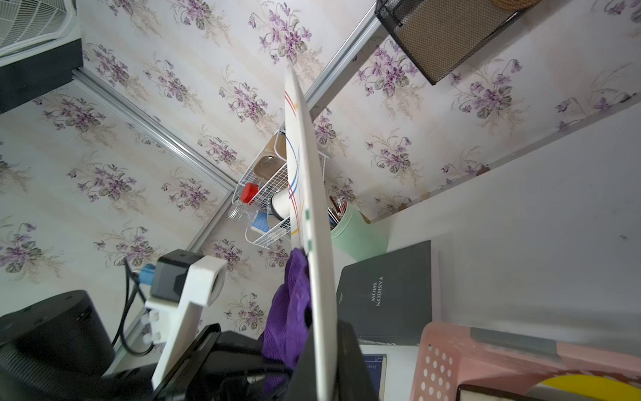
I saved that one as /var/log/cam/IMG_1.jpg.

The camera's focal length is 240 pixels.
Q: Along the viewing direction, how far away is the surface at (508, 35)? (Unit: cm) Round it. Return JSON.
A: {"result_cm": 40}
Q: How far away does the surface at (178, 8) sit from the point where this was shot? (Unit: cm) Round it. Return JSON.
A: {"result_cm": 55}
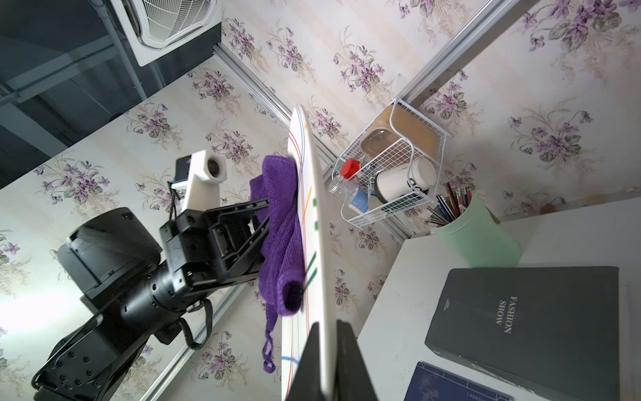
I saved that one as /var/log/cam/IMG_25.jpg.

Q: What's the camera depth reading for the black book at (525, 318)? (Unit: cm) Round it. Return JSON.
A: {"result_cm": 36}
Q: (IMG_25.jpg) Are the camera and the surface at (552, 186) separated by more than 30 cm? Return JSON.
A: {"result": true}
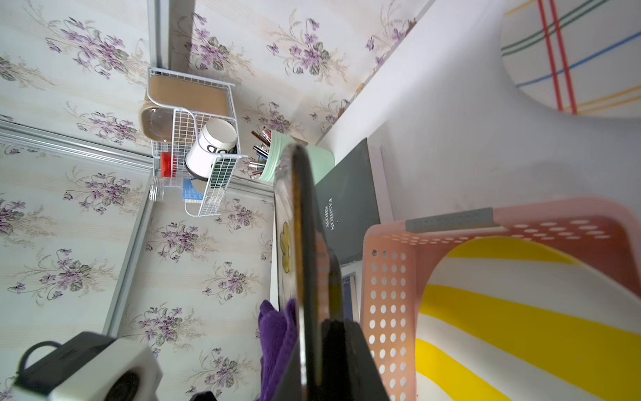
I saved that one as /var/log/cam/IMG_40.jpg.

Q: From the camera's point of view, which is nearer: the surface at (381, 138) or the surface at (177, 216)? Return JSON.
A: {"result": "surface at (381, 138)"}
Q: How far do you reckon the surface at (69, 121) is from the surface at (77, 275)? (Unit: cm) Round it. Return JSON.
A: {"result_cm": 38}
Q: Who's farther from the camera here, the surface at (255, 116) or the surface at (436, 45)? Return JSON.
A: {"result": "surface at (255, 116)"}
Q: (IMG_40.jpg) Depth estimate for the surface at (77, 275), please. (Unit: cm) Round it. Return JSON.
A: {"result_cm": 61}
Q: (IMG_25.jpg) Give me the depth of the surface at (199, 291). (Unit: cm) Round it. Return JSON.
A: {"result_cm": 21}
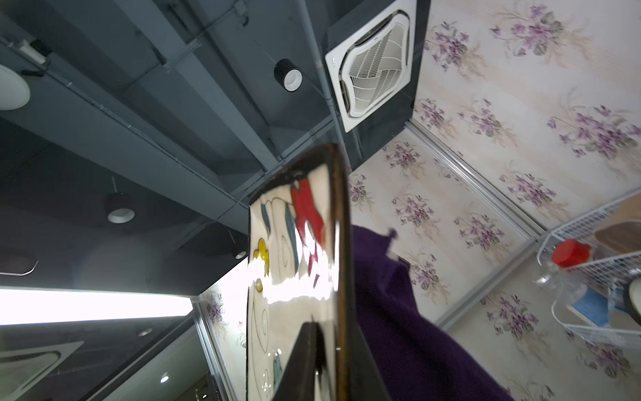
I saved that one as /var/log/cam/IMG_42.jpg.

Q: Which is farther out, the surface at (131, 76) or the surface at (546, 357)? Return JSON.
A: {"result": "surface at (131, 76)"}
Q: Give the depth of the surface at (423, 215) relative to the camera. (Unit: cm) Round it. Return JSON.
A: {"result_cm": 81}
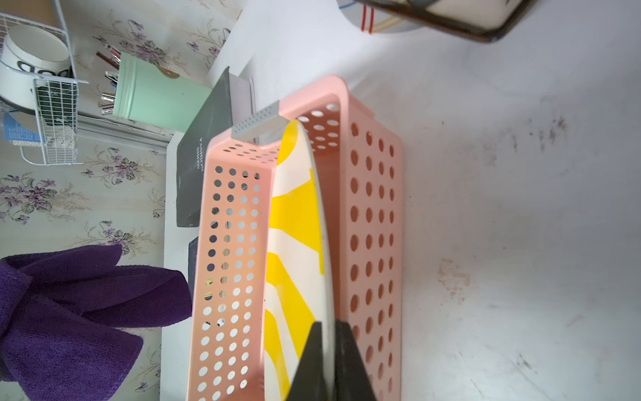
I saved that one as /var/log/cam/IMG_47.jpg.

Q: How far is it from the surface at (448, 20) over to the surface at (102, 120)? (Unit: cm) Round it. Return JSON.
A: {"result_cm": 92}
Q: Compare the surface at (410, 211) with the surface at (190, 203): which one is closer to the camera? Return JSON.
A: {"result": "surface at (410, 211)"}
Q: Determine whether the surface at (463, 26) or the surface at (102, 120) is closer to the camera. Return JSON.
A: {"result": "surface at (463, 26)"}
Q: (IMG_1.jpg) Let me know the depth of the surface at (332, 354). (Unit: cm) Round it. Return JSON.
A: {"result_cm": 7}
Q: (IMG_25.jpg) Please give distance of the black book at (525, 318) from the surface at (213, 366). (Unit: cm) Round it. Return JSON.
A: {"result_cm": 71}
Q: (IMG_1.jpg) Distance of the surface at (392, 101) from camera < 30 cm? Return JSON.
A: {"result": false}
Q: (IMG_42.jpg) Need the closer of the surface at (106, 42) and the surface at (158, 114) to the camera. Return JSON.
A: {"result": "surface at (106, 42)"}
